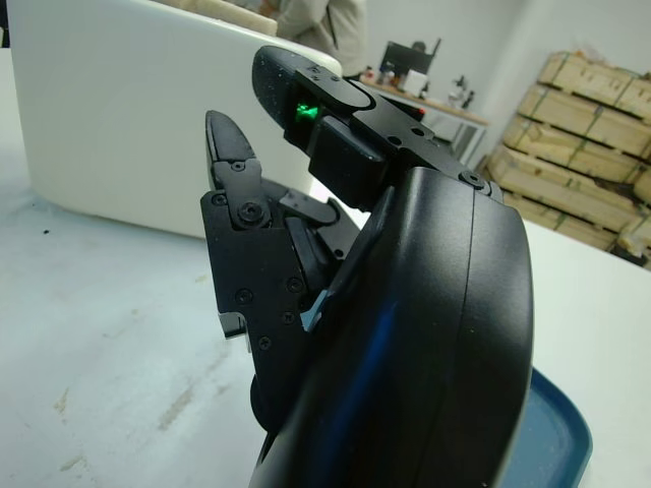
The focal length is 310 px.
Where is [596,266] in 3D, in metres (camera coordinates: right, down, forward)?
(0.453, 0.045, 0.483)

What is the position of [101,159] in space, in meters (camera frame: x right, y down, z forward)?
(-0.159, -0.059, 0.226)

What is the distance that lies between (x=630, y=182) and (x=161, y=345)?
13.435 ft

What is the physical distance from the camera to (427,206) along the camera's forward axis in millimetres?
63

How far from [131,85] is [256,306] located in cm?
20.2

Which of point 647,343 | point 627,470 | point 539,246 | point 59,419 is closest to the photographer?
point 59,419

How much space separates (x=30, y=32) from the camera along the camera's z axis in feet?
0.591

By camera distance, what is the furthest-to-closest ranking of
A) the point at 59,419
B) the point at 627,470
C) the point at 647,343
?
1. the point at 647,343
2. the point at 627,470
3. the point at 59,419

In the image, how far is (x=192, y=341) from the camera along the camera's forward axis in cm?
18.8

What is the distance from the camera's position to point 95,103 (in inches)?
8.03

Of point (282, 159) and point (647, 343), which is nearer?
point (282, 159)

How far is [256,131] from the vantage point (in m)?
0.213

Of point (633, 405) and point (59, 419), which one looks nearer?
point (59, 419)

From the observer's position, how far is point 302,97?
0.311 feet

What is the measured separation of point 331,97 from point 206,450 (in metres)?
0.161

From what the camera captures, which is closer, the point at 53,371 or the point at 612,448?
the point at 53,371

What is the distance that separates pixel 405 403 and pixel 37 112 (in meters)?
0.285

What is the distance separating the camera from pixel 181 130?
215 mm

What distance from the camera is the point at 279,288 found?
75mm

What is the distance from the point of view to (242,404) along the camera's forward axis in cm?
16.4

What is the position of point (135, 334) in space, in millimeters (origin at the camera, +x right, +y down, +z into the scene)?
(-107, 58, 182)

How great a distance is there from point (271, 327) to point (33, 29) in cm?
24.7

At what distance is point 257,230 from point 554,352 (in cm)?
32.4
